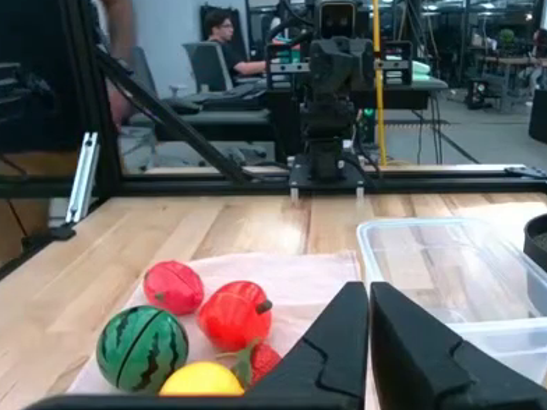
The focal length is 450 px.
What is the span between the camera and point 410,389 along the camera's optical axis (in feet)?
0.226

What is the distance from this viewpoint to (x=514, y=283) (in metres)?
0.328

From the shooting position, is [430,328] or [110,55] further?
[110,55]

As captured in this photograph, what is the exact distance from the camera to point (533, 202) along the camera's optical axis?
0.670 metres

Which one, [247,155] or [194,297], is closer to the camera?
[194,297]

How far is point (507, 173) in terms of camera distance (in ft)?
2.528

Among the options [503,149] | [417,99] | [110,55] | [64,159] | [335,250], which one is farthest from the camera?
[503,149]

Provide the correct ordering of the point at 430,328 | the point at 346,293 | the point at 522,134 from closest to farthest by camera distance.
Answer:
1. the point at 430,328
2. the point at 346,293
3. the point at 522,134

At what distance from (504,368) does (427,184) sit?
723 millimetres

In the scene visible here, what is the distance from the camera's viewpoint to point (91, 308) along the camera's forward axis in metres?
0.466

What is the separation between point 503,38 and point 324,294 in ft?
17.935

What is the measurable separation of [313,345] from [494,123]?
18.380 ft

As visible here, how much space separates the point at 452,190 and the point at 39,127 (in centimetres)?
71.0

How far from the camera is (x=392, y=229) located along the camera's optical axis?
40.4cm

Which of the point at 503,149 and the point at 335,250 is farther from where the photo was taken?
the point at 503,149

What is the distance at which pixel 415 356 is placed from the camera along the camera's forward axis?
67mm

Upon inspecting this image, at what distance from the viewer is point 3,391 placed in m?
0.362

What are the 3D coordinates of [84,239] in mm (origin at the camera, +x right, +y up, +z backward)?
(-247, -46, -633)

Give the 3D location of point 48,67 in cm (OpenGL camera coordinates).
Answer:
(-36.0, 22.1, -78.8)

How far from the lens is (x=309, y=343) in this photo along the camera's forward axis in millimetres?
72

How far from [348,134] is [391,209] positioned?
0.153m

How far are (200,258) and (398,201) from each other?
0.334m

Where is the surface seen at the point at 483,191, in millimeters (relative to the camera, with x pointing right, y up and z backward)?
(357, 23, -734)
